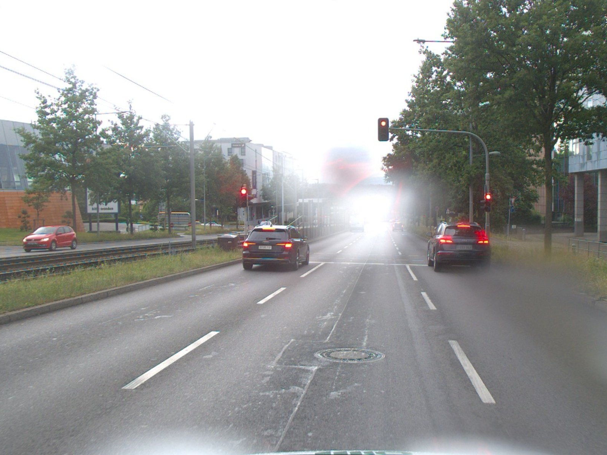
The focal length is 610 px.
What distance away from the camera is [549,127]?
20942mm

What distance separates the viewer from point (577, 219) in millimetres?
60733

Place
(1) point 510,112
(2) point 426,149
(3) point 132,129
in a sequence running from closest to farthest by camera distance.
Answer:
(1) point 510,112 → (2) point 426,149 → (3) point 132,129

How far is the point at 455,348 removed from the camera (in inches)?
301

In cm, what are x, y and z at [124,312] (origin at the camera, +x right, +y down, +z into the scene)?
(-300, 136, 1046)

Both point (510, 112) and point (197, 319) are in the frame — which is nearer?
point (197, 319)

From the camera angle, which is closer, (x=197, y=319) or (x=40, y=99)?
(x=197, y=319)

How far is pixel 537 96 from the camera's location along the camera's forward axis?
1920 centimetres

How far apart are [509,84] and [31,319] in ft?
51.7

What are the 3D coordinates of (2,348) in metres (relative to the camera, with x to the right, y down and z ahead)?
(-3.56, 1.36, 7.42)

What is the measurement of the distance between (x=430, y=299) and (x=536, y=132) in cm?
1108

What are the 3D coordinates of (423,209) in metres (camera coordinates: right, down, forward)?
(13.30, -1.92, 67.09)

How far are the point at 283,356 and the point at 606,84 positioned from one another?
57.4 feet

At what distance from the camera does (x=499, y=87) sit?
20.4m

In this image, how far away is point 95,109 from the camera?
5380 centimetres

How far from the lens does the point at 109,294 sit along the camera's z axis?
12.4 metres

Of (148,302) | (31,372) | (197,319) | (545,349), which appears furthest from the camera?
(148,302)

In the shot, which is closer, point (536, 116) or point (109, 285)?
point (109, 285)

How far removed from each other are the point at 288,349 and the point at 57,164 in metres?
47.2

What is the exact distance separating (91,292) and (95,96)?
46.4 meters

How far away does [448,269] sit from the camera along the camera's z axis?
21.5 m

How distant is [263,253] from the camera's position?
19.3m

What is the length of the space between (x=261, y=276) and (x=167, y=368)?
10.9 metres
